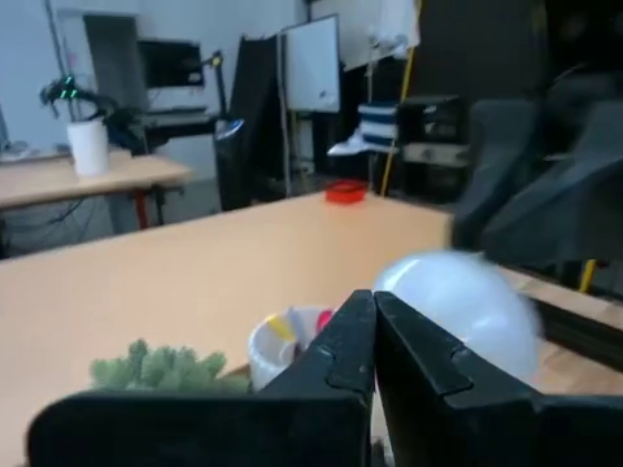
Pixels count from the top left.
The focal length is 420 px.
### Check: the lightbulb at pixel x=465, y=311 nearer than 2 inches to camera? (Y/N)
N

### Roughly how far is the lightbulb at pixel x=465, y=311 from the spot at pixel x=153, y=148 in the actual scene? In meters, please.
Roughly 3.147 meters

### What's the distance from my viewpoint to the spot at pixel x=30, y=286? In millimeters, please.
Roughly 878 millimeters

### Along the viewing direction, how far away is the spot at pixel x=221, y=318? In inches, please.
Roughly 28.4 inches

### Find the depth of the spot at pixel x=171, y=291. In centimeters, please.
Roughly 82.9 centimeters

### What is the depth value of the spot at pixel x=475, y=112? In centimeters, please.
Roughly 18.1 centimeters

